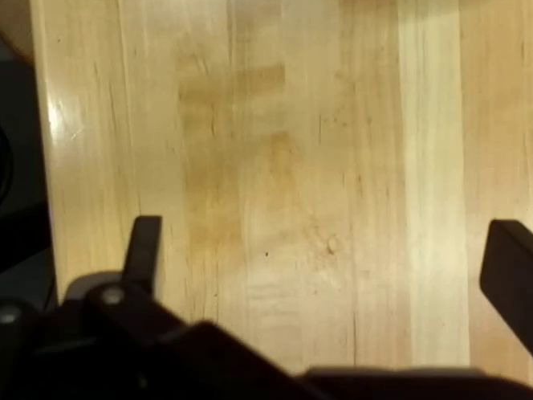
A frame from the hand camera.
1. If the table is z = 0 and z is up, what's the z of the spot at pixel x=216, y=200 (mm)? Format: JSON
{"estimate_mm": 0}
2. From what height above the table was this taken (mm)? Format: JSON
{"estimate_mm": 287}
